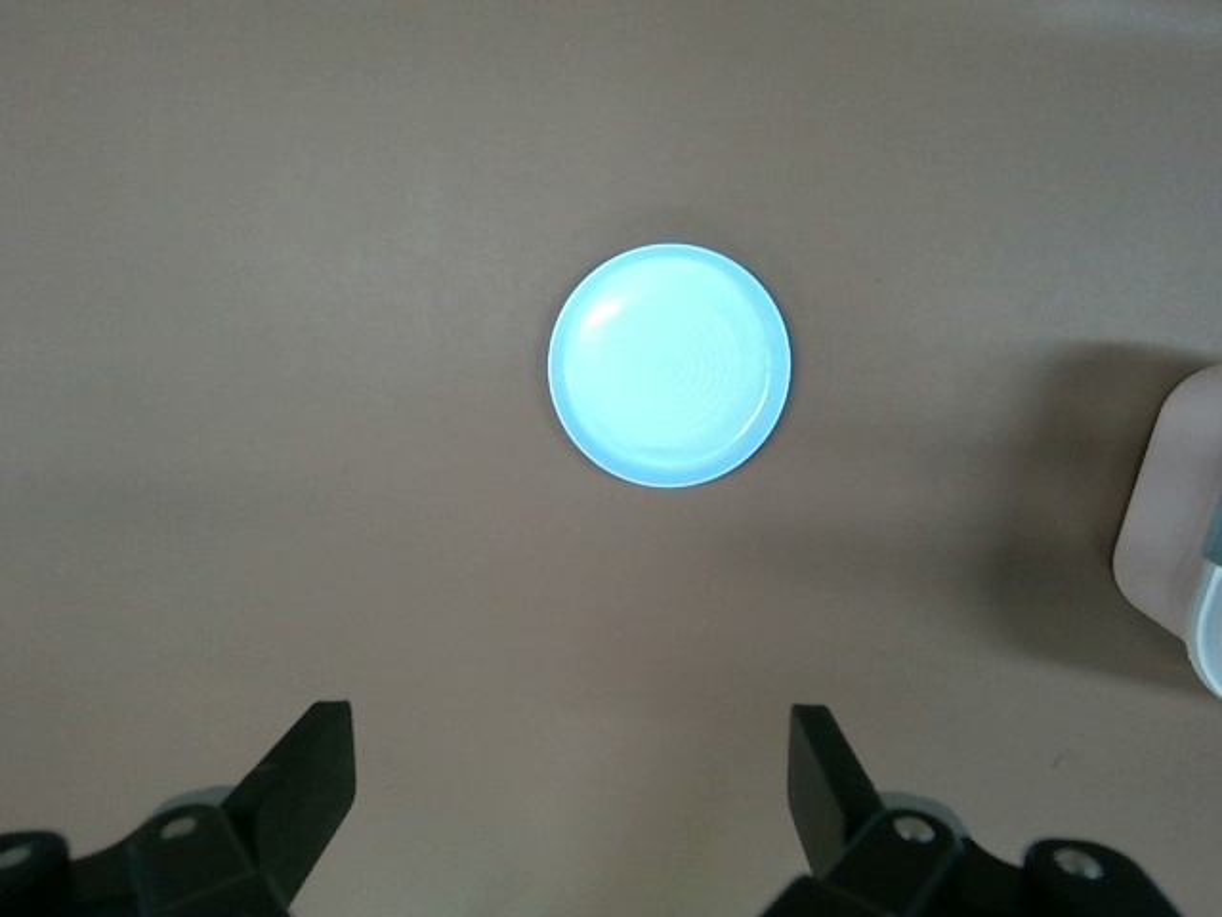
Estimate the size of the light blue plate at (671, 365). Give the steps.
Physical size: about 18.6 cm
Edge pixels: (582, 452), (755, 279)
Apparent size = sqrt((755 - 582)^2 + (452 - 279)^2) = 245 px
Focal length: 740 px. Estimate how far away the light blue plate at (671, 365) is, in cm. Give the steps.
Depth = focal length * physical size / apparent size = 740 * 18.6 / 245 = 56.2 cm
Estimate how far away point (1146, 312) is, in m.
0.549
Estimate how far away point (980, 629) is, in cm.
59.8
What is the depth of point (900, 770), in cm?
62.3
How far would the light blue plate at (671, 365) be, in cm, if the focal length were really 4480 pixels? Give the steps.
Depth = focal length * physical size / apparent size = 4480 * 18.6 / 245 = 340.1 cm
